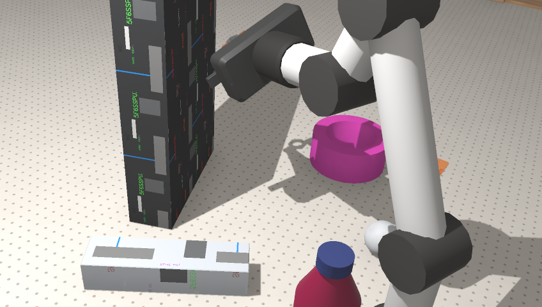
The z-distance from the camera to the box seen at (166,266) is 58.7 centimetres.
The distance separating the box seen at (166,266) and the spot at pixel (469,84) is roughly 76.4 centimetres.
Looking through the camera, the spot at pixel (360,176) is about 79.3 centimetres away.
